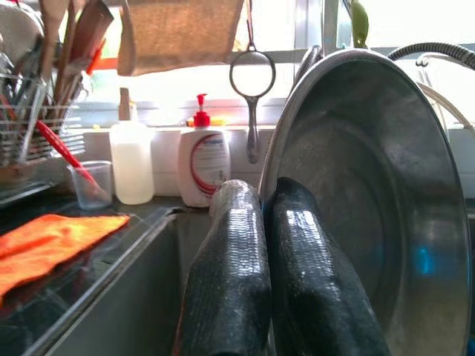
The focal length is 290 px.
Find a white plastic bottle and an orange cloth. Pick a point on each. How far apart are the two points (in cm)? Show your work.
White plastic bottle: pixel (203, 150), depth ≈ 48.3 cm
Orange cloth: pixel (47, 241), depth ≈ 36.5 cm
Offset in the image plane ≈ 22.1 cm
Depth offset = 48.3 − 36.5 = 11.8 cm
Straight-line distance = √(offset in the image plane² + depth offset²) = √(22.1² + 11.8²) = 25.1 cm
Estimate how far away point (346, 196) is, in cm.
17.5
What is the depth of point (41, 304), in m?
0.26
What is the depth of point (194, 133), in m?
0.48
